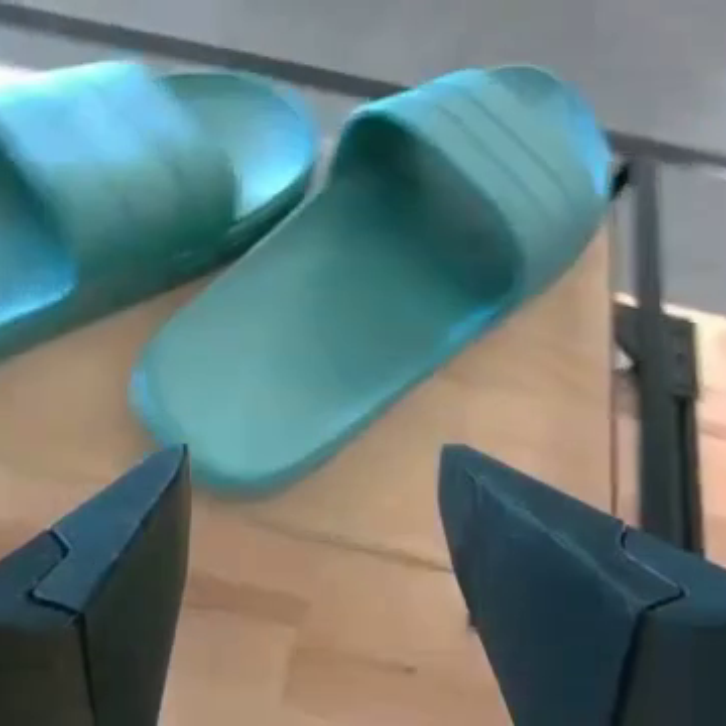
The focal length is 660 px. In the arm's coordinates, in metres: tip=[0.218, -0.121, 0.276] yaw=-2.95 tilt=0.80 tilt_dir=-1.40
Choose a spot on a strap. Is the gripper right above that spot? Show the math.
Strap: pixel (122, 168)
Where the gripper would land: (275, 614)
Offset right in the picture: about -0.066 m
Offset up in the picture: about 0.148 m
Picture right, in the arm's axes = (cos(yaw), sin(yaw)) = (cos(-2.95), sin(-2.95)) = (-0.982, -0.190)
Picture up, in the arm's axes = (-sin(yaw), cos(yaw)) = (0.190, -0.982)
Move = offset right * picture right + offset up * picture up = -0.066 * (-0.982, -0.190) + 0.148 * (0.190, -0.982) = (0.093, -0.133) m
Goal = tip + move = (0.218, -0.121) + (0.093, -0.133) = (0.311, -0.254) m
Distance to move = sqrt(0.093^2 + (-0.133)^2) = 0.162 m
Lined up (within 0.02 m)? 0.162 >= 0.02, so no
